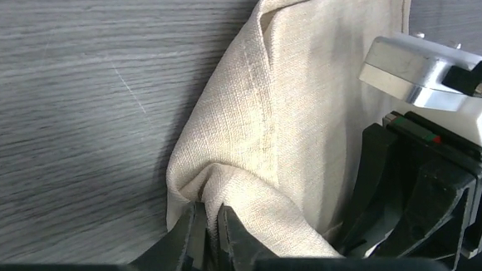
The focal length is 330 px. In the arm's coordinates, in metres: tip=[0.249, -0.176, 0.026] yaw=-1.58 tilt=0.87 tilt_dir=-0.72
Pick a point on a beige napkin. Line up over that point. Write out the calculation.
Beige napkin: pixel (268, 148)
Going straight down, the gripper lands at: (191, 203)
Error right in the picture ≈ 0.043 m
Error up in the picture ≈ 0.024 m
Picture right, in the arm's axes = (cos(yaw), sin(yaw)) = (cos(-1.58), sin(-1.58)) = (-0.009, -1.000)
Picture up, in the arm's axes = (-sin(yaw), cos(yaw)) = (1.000, -0.009)
Move = error right · picture right + error up · picture up = 0.043 · (-0.009, -1.000) + 0.024 · (1.000, -0.009) = (0.024, -0.043) m
Goal = tip + move = (0.249, -0.176) + (0.024, -0.043) = (0.273, -0.219) m
Length of the move = √(0.024² + (-0.043)²) = 0.049 m
Lined up to begin with (within 0.02 m)? 0.049 ≥ 0.02, so no
